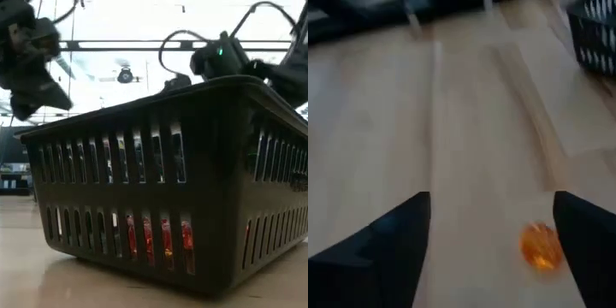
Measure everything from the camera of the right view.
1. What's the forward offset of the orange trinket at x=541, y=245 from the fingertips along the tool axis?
2.6 cm
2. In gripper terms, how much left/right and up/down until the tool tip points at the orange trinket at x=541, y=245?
Right: 2.9 cm, down: 4.1 cm
